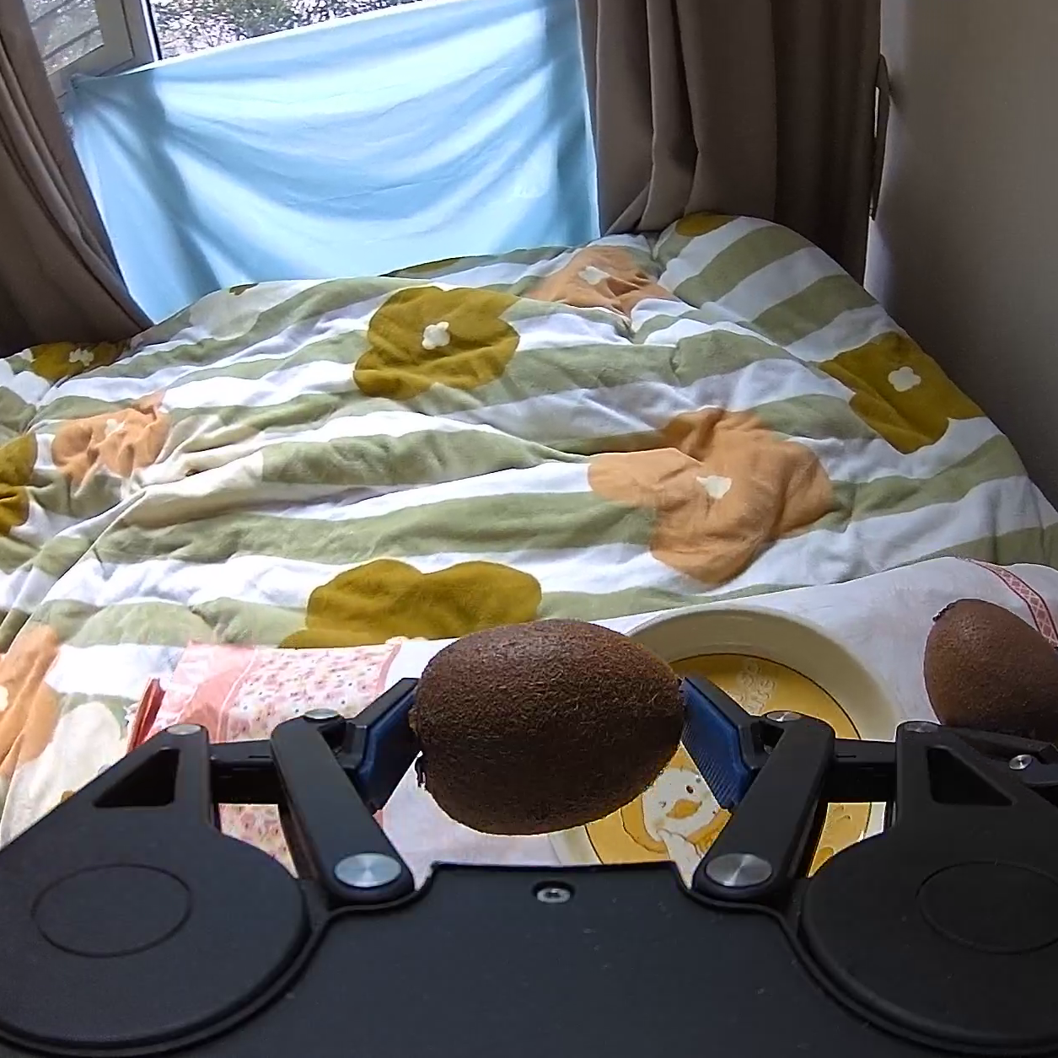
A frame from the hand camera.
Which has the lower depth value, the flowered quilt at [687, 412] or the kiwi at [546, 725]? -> The kiwi.
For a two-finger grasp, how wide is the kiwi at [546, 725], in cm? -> 5.6cm.
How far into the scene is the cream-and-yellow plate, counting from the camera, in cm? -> 35.8cm.
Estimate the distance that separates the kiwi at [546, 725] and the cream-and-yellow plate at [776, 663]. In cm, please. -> 27.6cm.
